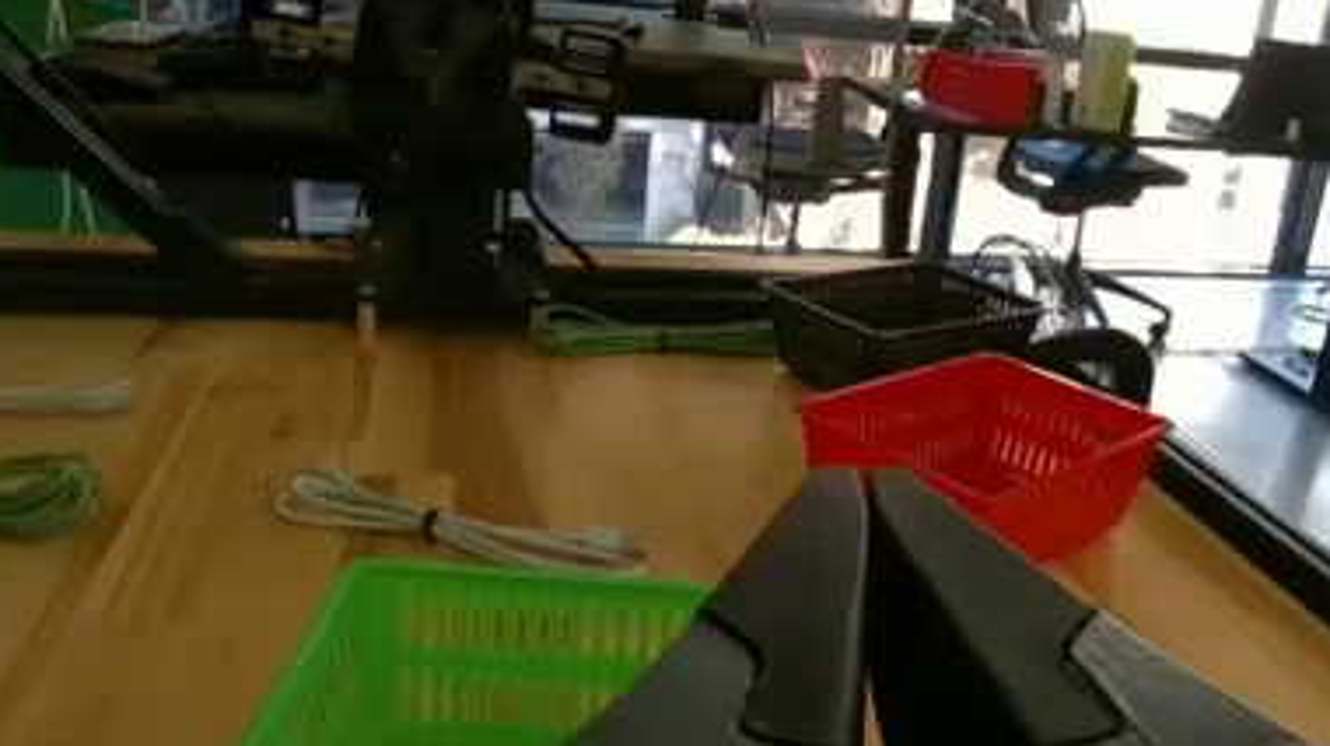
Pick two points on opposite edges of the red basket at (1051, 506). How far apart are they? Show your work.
Real size ≈ 13.2 cm
Edges: (860, 386), (1127, 500)
Size in the image = sqrt((1127 - 860)^2 + (500 - 386)^2) = 290 px
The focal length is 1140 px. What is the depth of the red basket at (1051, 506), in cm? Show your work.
Depth = focal length * real size / size in the image = 1140 * 13.2 / 290 = 51.9 cm
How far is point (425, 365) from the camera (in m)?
0.660
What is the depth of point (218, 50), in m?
1.081
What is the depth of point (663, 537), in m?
0.500
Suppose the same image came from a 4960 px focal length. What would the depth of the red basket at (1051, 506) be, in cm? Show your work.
Depth = focal length * real size / size in the image = 4960 * 13.2 / 290 = 225.8 cm
